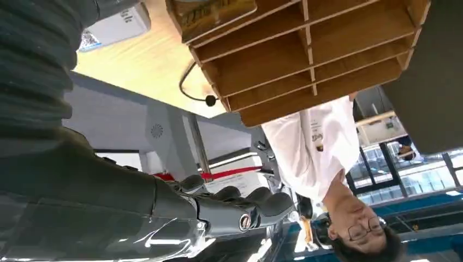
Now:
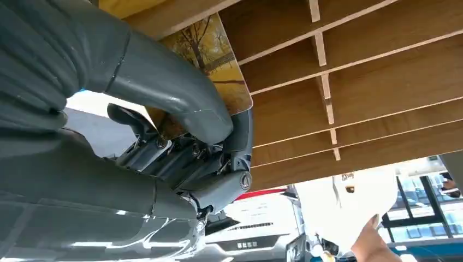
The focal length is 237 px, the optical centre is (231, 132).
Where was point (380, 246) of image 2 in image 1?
[347, 194]
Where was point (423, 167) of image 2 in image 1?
[382, 134]
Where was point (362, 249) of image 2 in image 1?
[331, 198]
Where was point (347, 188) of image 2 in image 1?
[317, 147]
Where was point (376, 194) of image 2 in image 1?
[342, 152]
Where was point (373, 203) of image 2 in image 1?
[339, 158]
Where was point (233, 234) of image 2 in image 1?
hidden
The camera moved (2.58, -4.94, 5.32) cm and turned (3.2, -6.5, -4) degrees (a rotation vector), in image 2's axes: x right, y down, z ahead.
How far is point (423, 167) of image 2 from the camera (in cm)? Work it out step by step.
Same point in image 1: (382, 134)
Lens distortion: small
Corrected for the turn = (382, 134) rotated by (-3.2, 6.5, 4) degrees = (422, 160)
Parallax in y = 160 − 167 = -7 px, too small to triangulate
Estimated depth ≈ 234.6 cm
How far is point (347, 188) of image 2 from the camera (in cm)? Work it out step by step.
Same point in image 1: (317, 147)
Lens distortion: small
Corrected for the turn = (317, 147) rotated by (-3.2, 6.5, 4) degrees = (348, 169)
Parallax in y = 169 − 188 = -19 px
Pixels from centre = 169 − 132 = 37 px
Depth = (focal length × move down − pixels from centre × move ahead) ÷ parallax = (237 × (-4.94) − 37 × 5.32) ÷ (-19) = (-1170.78 − 196.84) ÷ (-19) = -1367.62 ÷ (-19) = 72.0 cm
